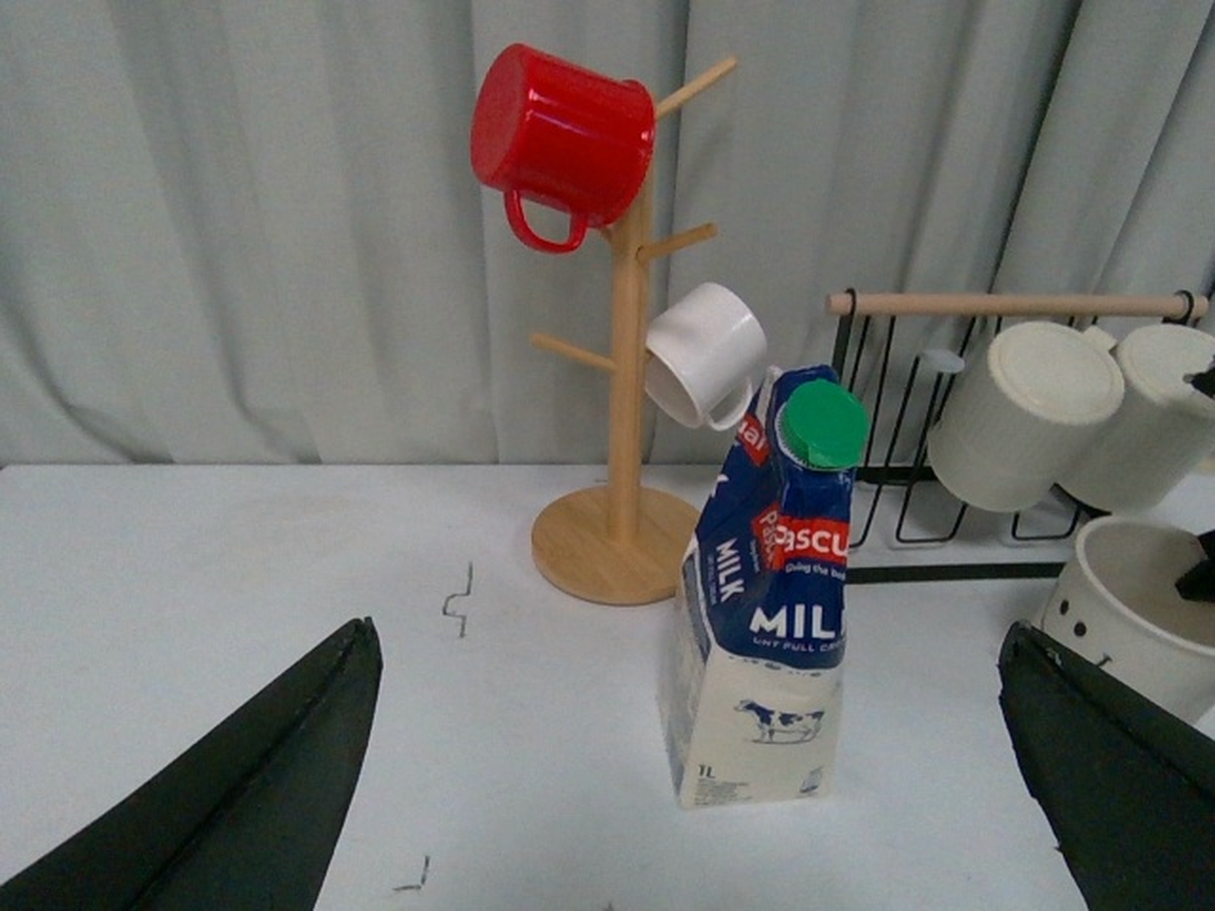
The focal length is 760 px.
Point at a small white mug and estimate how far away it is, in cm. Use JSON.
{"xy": [1031, 403], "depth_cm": 41.6}
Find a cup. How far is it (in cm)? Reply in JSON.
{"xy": [707, 346], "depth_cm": 46.2}
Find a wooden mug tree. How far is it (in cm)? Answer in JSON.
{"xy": [610, 545], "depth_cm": 52.2}
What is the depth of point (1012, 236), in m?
0.535
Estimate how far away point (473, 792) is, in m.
0.373
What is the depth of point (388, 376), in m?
0.567
